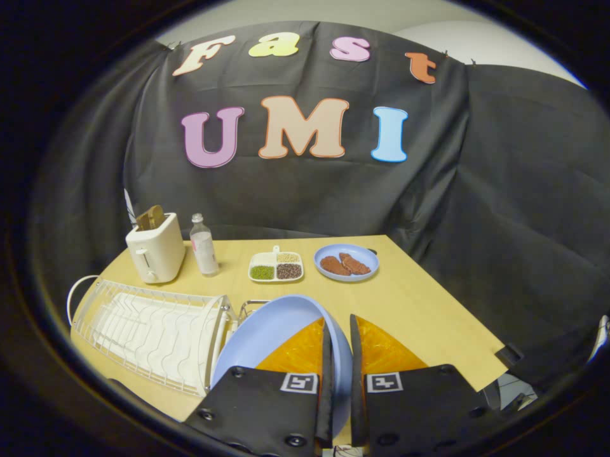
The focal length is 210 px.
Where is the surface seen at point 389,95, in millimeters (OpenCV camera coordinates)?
(353, -733, 727)

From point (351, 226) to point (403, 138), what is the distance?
0.54 meters

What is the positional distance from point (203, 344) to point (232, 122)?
0.91m

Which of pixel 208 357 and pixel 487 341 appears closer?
pixel 208 357

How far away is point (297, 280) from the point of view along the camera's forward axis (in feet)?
1.88

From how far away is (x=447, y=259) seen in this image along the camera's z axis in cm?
90.6

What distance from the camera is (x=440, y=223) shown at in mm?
953

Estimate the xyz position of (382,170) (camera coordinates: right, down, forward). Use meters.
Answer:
(0.339, -0.306, 0.857)

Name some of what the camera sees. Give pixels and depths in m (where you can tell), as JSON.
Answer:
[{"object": "white toaster", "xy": [154, 254]}, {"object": "small bottle", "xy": [204, 252], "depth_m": 0.542}, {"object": "white wire dish rack", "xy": [149, 330]}, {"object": "wooden table", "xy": [428, 311], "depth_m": 0.420}, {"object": "light blue plate", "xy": [269, 334]}, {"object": "small wire basket", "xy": [248, 305]}]

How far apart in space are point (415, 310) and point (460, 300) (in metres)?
0.66

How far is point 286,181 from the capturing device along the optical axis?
0.88 meters

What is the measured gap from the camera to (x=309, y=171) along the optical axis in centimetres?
86.3

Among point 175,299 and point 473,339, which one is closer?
point 473,339

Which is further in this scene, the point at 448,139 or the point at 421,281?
the point at 448,139

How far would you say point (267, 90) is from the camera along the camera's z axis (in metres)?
0.71

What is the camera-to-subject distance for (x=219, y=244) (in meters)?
0.78

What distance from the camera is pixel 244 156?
827 millimetres

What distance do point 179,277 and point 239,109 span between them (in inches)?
30.92
